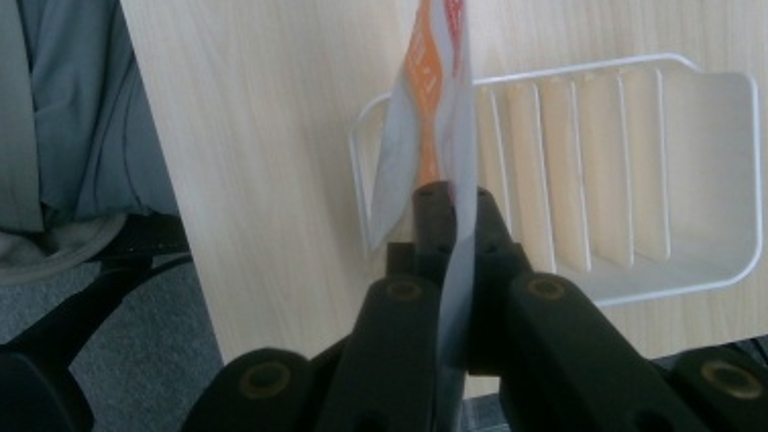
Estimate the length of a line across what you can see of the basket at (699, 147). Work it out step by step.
Physical span ≈ 14.9 cm
Edge pixels: (610, 61), (634, 300)
Apparent span = √((634 - 610)² + (300 - 61)²) = 240 px
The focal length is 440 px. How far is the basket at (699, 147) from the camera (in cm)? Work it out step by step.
Depth = focal length × physical span / apparent span = 440 × 14.9 / 240 = 27.3 cm
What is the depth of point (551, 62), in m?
0.328
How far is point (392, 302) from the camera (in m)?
0.071
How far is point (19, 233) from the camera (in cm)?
43.0
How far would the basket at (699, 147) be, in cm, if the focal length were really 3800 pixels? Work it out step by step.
Depth = focal length × physical span / apparent span = 3800 × 14.9 / 240 = 235.9 cm
